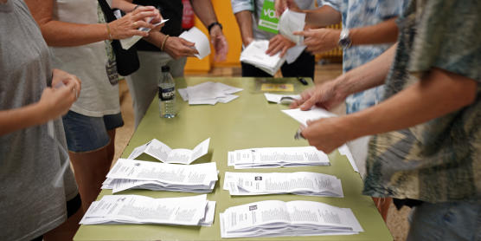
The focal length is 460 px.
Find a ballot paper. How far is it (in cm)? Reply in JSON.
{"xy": [287, 219], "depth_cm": 110.1}
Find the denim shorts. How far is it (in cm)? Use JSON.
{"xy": [89, 131], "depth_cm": 156.7}
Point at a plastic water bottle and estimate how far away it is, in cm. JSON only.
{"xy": [166, 94], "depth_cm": 155.1}
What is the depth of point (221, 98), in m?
1.760
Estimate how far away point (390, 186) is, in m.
1.079
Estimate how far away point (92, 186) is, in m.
1.697
